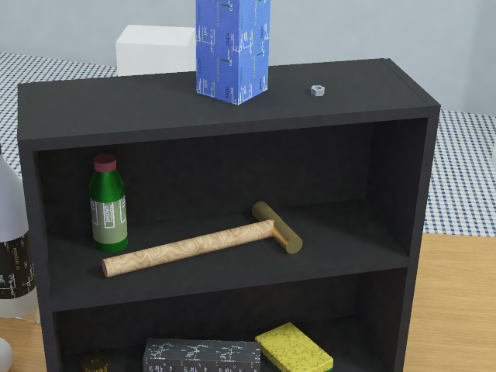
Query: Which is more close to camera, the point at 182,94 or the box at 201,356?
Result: the point at 182,94
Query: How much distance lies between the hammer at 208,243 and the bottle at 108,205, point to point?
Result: 15 centimeters
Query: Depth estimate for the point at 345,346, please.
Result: 136 centimeters
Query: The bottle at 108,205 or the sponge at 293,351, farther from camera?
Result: the sponge
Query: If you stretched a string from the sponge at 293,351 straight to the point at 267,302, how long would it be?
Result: 10 centimeters
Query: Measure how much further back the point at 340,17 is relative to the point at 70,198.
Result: 289 centimeters
